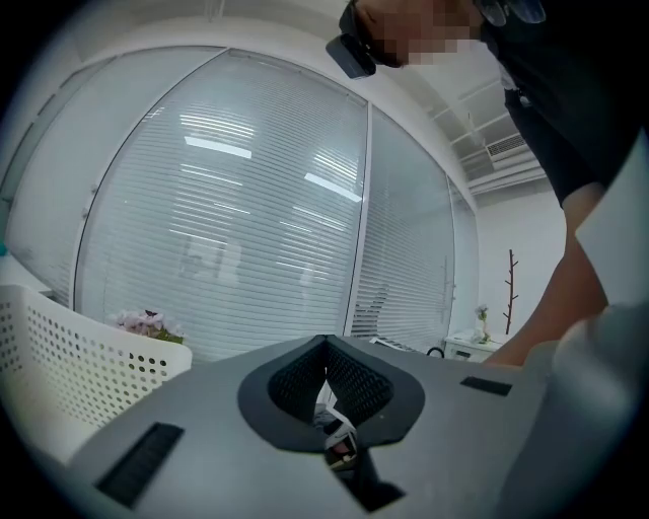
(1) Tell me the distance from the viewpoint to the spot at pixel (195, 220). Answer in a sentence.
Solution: Looking through the camera, the spot at pixel (195, 220) is about 0.392 meters away.
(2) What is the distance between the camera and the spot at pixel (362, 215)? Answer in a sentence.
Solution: As far as I can tell, the spot at pixel (362, 215) is 0.649 meters from the camera.
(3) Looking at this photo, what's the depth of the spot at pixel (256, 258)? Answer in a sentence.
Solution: Relative to the camera, the spot at pixel (256, 258) sits at a depth of 0.470 meters.
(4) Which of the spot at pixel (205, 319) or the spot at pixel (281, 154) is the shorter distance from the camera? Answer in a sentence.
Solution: Out of the spot at pixel (205, 319) and the spot at pixel (281, 154), closest to the camera is the spot at pixel (205, 319).
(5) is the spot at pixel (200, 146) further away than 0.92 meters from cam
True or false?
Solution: False.
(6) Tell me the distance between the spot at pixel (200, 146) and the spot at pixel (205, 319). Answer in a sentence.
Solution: The actual distance between the spot at pixel (200, 146) and the spot at pixel (205, 319) is close to 0.610 meters.
